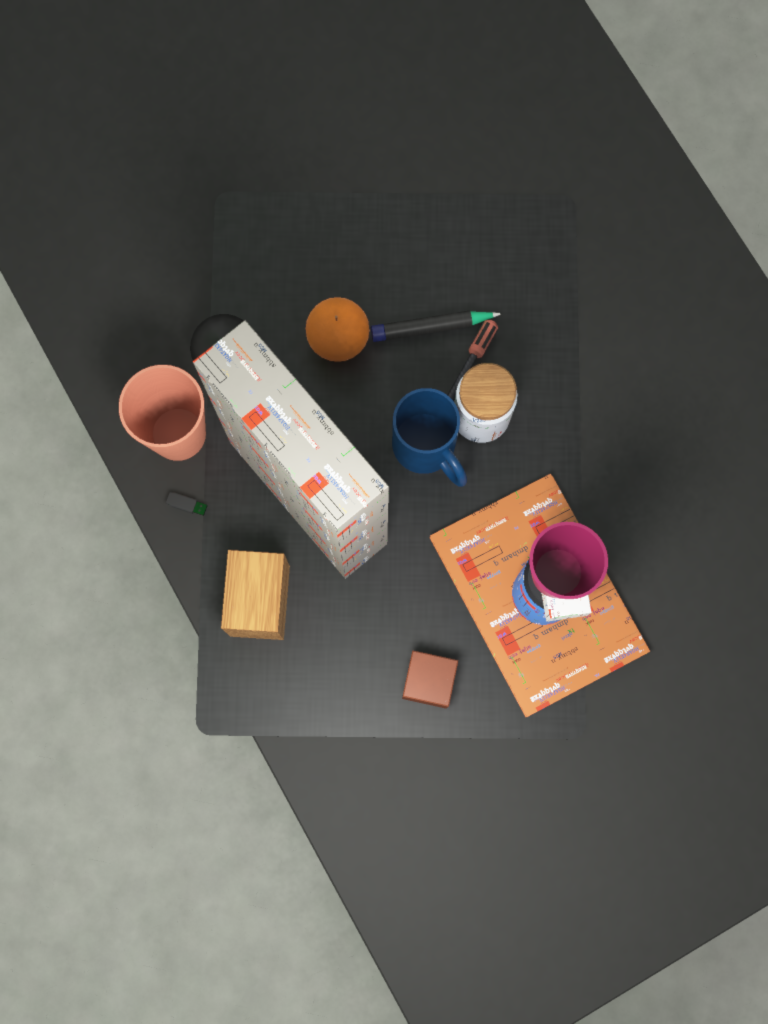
please estimate depth for the jar located at 485,402
I need it in centimetres. Use a full sentence.
Answer:
From the look of it, the jar located at 485,402 is 135cm from the camera.
Looking at this photo, what's the depth of the spot at pixel 215,553 (centimetres)? Use a full sentence.
Answer:
From the lens, the spot at pixel 215,553 is about 142cm away.
Need depth of the plug located at 186,503 from the camera. I need it in centimetres. Use a full sentence.
Answer:
Relative to the camera, the plug located at 186,503 sits at a depth of 142cm.
Would the spot at pixel 99,664 be more than 570cm from the camera in this shot? (yes/no)
Answer:
No.
Camera-to-mug located at 426,431 range (centimetres)? Use a full sentence.
Answer:
The depth of the mug located at 426,431 is 144cm.
is the spot at pixel 187,498 further away than 62cm from cam
(yes/no)
Answer:
Yes.
